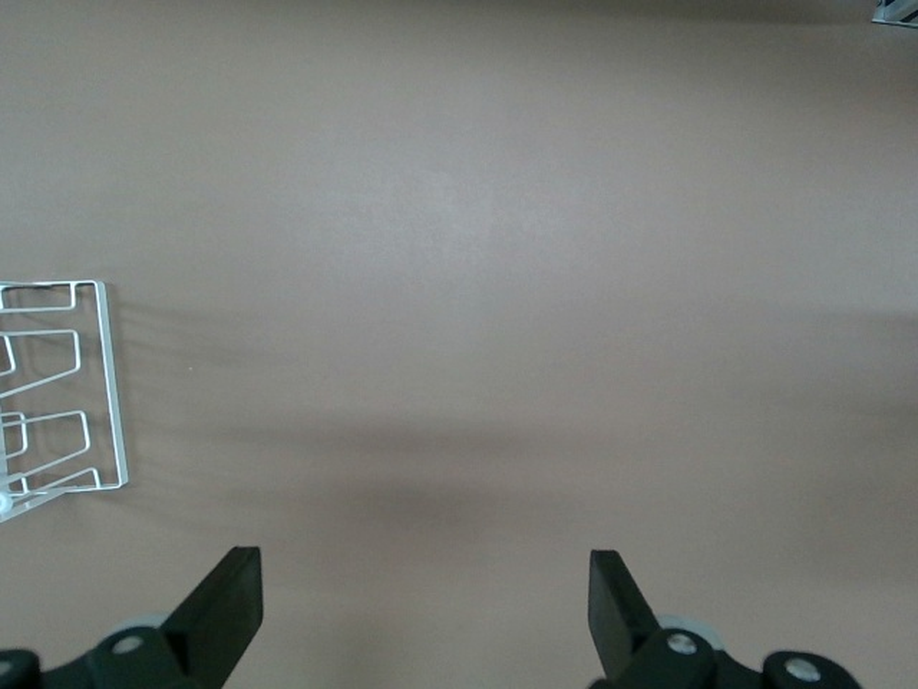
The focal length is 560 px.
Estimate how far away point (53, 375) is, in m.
0.601
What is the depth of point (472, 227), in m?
0.599
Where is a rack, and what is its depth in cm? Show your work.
Location: (63, 395)
Opposite edges: (64, 282), (64, 493)
Span in pixels = 493 - 282 = 211 px
Actual span: about 23.3 cm
Distance from the camera = focal length * actual span / span in pixels = 560 * 23.3 / 211 = 61.8 cm
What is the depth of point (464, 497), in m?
0.629
